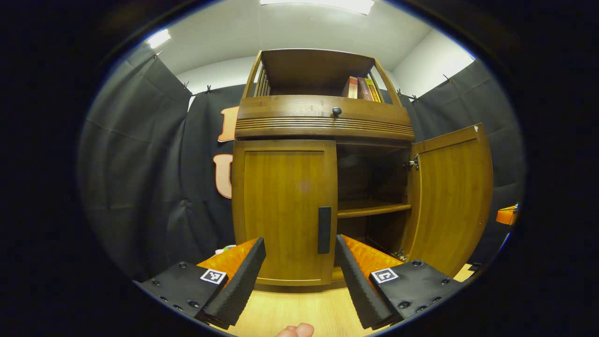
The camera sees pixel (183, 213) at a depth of 72 cm.
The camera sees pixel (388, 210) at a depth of 38 cm.
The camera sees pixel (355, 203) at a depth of 55 cm.
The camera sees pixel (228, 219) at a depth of 88 cm.
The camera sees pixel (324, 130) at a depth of 38 cm.
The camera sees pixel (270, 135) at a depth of 38 cm.
